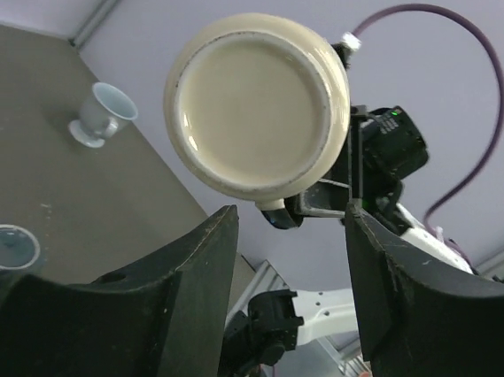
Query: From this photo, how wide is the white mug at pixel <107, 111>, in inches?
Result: 3.1
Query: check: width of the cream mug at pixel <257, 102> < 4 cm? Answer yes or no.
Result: No
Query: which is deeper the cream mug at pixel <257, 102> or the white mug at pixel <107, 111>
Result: white mug
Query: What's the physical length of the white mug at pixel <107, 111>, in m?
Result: 0.118
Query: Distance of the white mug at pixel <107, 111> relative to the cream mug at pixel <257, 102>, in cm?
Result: 52.9
